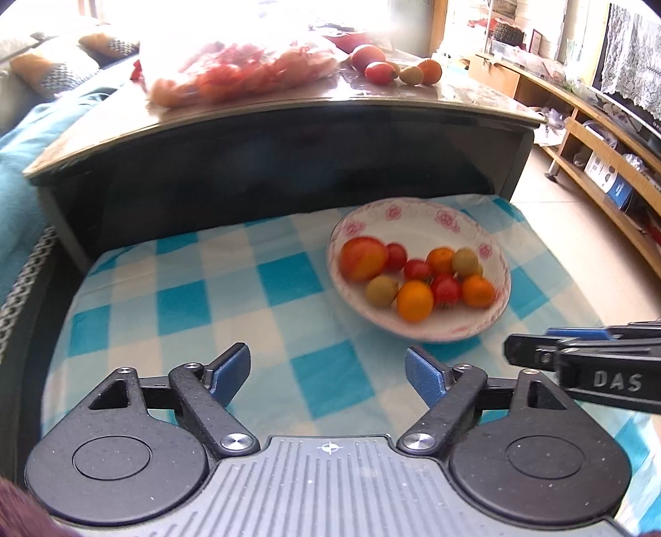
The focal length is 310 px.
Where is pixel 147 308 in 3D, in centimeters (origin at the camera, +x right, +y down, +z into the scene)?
(-18.1, 3.0, 26.8)

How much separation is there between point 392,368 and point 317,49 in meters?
0.34

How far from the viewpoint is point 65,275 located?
0.31m

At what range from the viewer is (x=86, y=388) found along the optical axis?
202 millimetres

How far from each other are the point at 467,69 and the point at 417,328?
202.4 cm

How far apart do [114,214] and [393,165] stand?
328mm

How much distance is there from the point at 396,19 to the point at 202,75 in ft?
8.79

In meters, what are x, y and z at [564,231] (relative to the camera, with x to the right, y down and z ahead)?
(0.790, -0.158, 0.807)

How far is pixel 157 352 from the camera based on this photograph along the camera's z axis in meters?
0.24

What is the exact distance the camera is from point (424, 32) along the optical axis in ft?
6.33

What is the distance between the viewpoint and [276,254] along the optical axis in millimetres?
323

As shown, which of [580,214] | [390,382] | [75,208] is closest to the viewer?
[390,382]

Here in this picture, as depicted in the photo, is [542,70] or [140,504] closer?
[140,504]

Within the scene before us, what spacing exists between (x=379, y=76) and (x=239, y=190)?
20.2 centimetres

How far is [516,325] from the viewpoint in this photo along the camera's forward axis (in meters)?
0.26

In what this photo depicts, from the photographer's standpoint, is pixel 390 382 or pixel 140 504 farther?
pixel 390 382

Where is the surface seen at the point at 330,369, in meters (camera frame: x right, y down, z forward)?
(0.001, 0.073, 0.243)

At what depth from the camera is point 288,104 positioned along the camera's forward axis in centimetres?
23.9

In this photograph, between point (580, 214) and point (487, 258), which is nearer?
point (487, 258)

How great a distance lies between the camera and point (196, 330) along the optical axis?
0.26m

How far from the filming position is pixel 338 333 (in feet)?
0.87

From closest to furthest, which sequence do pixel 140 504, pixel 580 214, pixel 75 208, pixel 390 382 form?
pixel 140 504 < pixel 390 382 < pixel 75 208 < pixel 580 214

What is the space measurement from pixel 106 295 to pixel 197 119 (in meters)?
0.21
